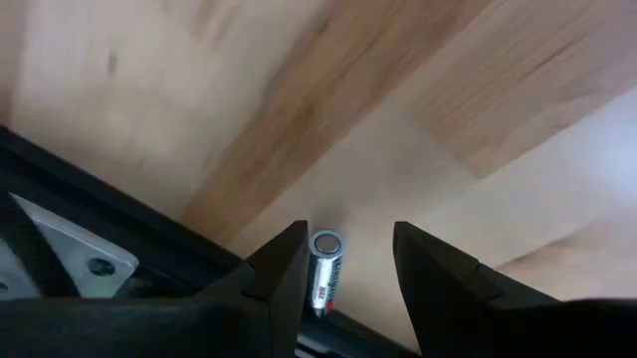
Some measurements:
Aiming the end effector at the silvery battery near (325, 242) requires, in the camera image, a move down.
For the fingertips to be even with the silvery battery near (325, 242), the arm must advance 2 centimetres.
